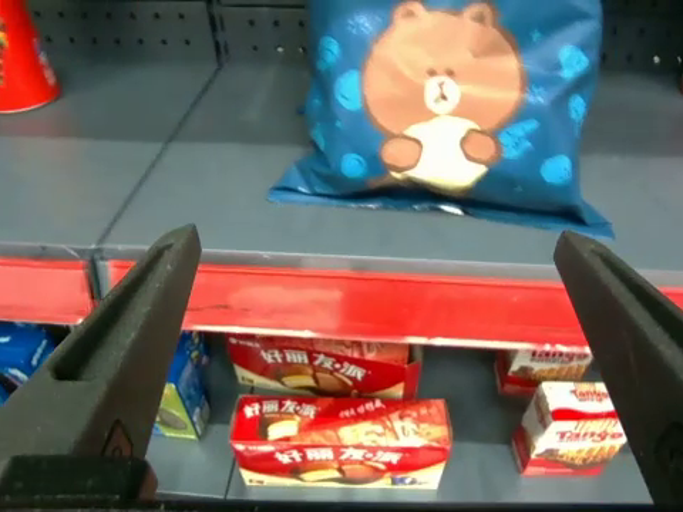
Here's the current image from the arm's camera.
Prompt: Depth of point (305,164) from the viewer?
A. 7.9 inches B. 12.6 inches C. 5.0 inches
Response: B.

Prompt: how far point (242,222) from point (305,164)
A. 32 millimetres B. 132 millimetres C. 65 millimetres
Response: C.

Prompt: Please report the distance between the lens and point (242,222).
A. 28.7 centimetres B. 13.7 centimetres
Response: A.

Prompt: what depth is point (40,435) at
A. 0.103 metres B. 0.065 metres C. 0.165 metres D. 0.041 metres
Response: B.

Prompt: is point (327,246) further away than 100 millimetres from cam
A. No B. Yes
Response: B.

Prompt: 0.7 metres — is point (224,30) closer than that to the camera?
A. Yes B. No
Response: A.

